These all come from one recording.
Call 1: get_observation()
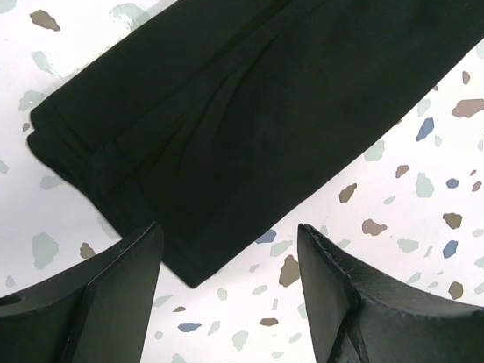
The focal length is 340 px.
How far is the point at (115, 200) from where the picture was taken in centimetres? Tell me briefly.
Somewhere near 19.2 cm.

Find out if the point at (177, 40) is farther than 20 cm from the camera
No.

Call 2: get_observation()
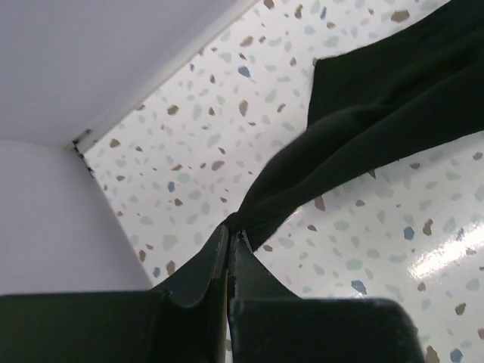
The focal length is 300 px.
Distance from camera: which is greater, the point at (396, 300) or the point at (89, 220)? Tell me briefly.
The point at (89, 220).

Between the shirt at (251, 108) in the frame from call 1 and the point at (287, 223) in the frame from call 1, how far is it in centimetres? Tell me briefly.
Looks like 7.9 cm.

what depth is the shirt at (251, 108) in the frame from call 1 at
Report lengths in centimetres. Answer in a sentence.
The depth is 18.3 cm.

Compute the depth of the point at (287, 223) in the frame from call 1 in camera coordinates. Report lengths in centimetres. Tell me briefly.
Estimated at 22.0 cm.

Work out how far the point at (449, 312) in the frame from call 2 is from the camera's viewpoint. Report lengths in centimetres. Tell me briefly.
About 33.7 cm from the camera.

